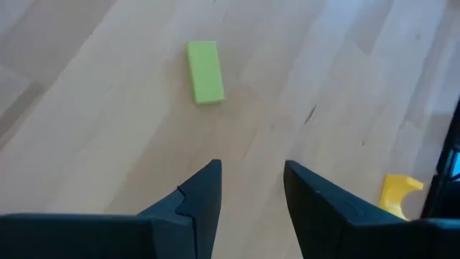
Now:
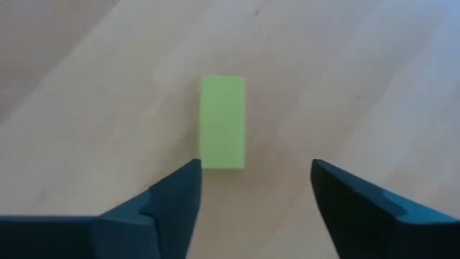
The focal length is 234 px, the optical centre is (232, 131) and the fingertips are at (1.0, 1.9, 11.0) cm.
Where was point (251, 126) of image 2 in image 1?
[223, 76]
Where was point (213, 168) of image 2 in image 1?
[204, 101]
